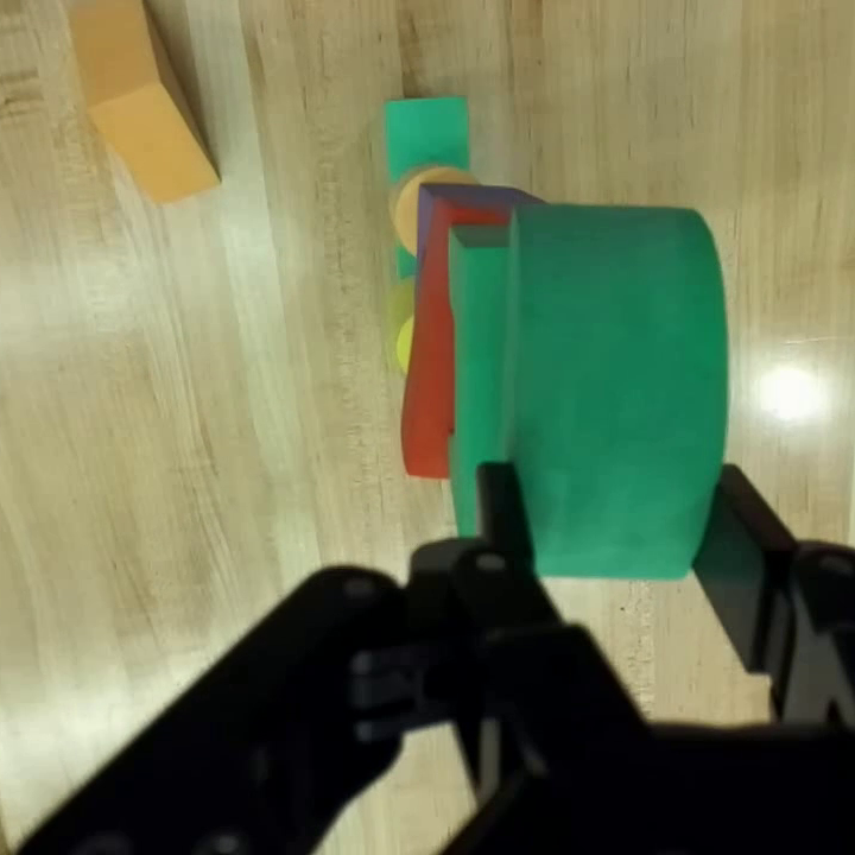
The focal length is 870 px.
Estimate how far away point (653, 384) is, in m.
0.16
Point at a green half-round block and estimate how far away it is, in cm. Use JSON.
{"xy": [618, 356], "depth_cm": 15.8}
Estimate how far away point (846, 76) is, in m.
0.51
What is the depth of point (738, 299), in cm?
53.7
